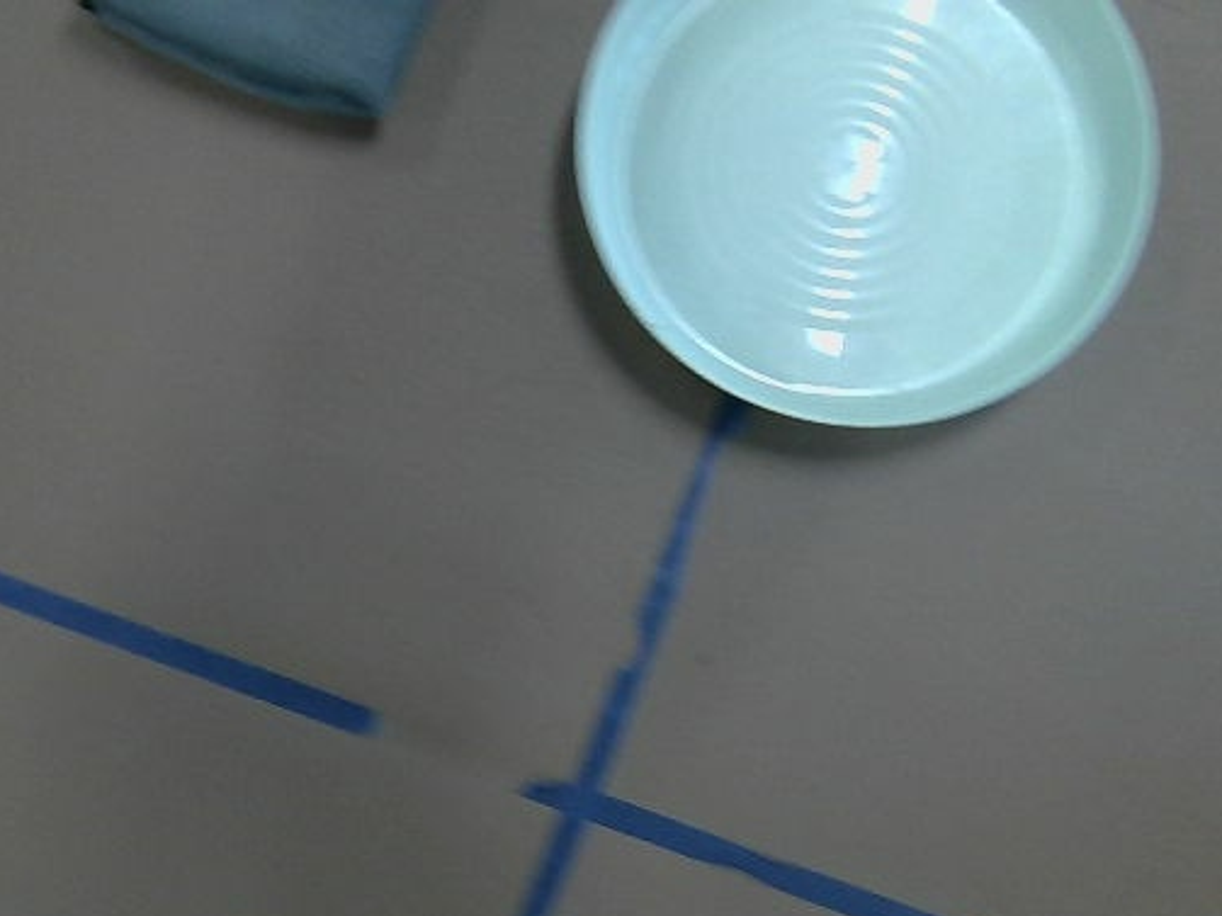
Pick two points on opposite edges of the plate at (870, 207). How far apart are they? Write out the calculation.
Real size ≈ 18.4 cm
Opposite edges: (586, 212), (1152, 212)
Apparent size = 1152 - 586 = 566 px
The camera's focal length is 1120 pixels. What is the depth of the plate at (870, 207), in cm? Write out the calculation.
Distance from the camera = focal length * real size / apparent size = 1120 * 18.4 / 566 = 36.4 cm
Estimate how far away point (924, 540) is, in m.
0.370
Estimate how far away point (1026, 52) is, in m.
0.376
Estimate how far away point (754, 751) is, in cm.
36.5
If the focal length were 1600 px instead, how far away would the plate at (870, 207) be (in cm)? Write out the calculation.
Distance from the camera = focal length * real size / apparent size = 1600 * 18.4 / 566 = 52.0 cm
